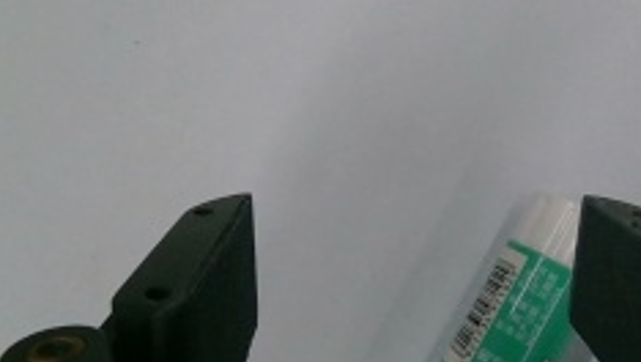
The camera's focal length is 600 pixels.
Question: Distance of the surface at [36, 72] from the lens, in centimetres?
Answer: 25.1 centimetres.

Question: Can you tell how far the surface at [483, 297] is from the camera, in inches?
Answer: 5.6 inches.

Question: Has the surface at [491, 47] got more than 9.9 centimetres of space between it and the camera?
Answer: Yep.

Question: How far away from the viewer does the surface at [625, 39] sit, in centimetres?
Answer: 15.8 centimetres.

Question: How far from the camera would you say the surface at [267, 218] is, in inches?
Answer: 7.7 inches.

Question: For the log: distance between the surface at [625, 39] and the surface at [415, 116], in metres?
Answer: 0.062 metres.

